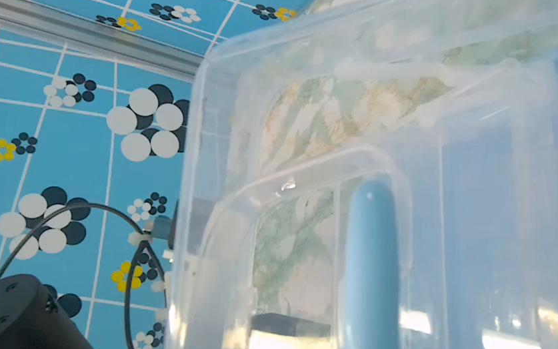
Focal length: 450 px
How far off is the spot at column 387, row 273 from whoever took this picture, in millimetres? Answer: 75 mm.
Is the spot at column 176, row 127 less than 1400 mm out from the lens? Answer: Yes.
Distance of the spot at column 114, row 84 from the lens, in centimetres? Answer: 83.1 cm.
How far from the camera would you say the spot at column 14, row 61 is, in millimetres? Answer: 782 mm.
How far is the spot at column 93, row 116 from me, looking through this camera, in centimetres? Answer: 81.3 cm.
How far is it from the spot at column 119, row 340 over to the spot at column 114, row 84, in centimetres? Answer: 40.1 cm.
